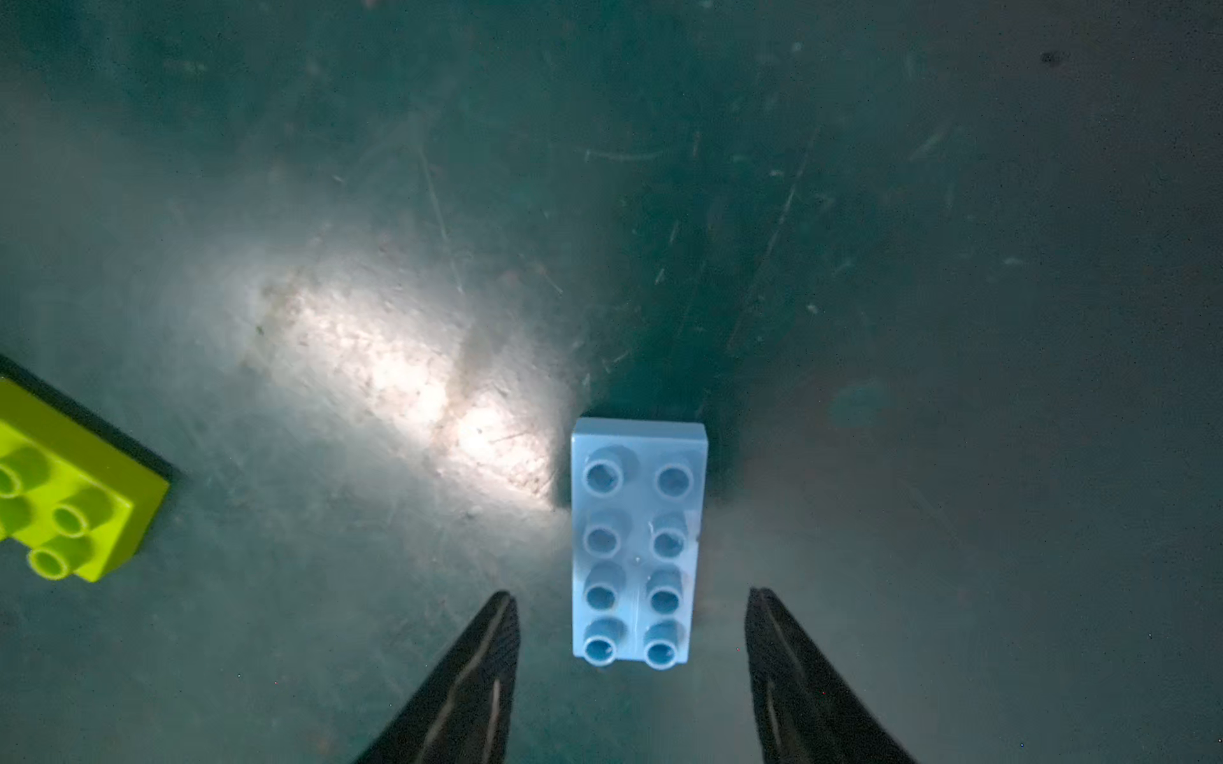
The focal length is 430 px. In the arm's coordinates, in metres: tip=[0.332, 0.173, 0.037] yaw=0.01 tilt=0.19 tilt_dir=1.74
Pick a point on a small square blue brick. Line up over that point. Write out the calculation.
Small square blue brick: at (639, 463)
Going straight down, the gripper lands at: (617, 575)
Gap right in the image ≈ 0.005 m
Gap up in the image ≈ 0.028 m
Image right, in the arm's axes = (cos(yaw), sin(yaw)) = (cos(0.01), sin(0.01)) = (1.000, 0.010)
Image up, in the arm's axes = (-sin(yaw), cos(yaw)) = (-0.010, 1.000)
Move = gap right * image right + gap up * image up = 0.005 * (1.000, 0.010) + 0.028 * (-0.010, 1.000) = (0.005, 0.028) m
Goal = tip + move = (0.332, 0.173) + (0.005, 0.028) = (0.337, 0.201) m
Distance to move = sqrt(0.005^2 + 0.028^2) = 0.028 m
Lined up to begin with (within 0.02 m)? 0.028 >= 0.02, so no
